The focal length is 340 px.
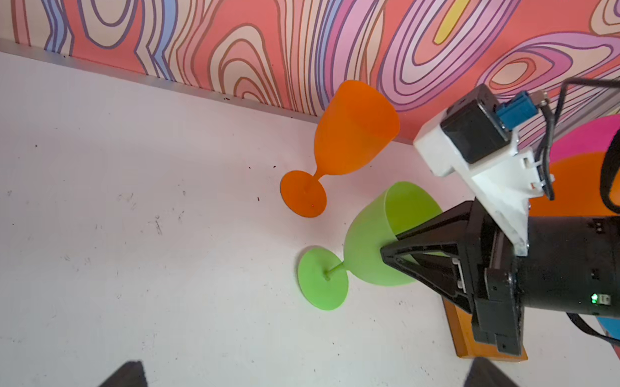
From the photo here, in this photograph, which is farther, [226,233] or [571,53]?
[571,53]

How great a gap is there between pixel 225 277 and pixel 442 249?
0.24 meters

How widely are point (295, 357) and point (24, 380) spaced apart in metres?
0.24

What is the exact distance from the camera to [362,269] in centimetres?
32.1

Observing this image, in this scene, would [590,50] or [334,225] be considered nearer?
[334,225]

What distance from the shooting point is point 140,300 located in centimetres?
32.5

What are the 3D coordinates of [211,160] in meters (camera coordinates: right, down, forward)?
(-0.134, -0.042, 0.451)

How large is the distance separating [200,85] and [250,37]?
4.42 inches

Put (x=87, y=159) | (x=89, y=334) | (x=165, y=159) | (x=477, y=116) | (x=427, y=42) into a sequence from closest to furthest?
1. (x=477, y=116)
2. (x=89, y=334)
3. (x=87, y=159)
4. (x=165, y=159)
5. (x=427, y=42)

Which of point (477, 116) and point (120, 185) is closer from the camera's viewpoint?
point (477, 116)

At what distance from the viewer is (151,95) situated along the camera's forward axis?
1.509 ft

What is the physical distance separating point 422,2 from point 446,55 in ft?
0.38

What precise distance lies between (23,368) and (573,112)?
1013mm

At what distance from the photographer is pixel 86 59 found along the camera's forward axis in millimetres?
461

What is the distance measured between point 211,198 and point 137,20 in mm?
245

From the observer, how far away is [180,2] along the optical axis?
0.43m

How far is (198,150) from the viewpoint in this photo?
44.9cm

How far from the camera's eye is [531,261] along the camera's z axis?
0.687 ft

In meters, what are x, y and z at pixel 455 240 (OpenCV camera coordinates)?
(0.097, 0.030, 0.228)

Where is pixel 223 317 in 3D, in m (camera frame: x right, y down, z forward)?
(-0.092, 0.122, 0.352)

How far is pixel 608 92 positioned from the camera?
28.52 inches

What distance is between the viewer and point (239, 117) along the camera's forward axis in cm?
51.4

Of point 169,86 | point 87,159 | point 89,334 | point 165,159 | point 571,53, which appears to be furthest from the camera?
point 571,53
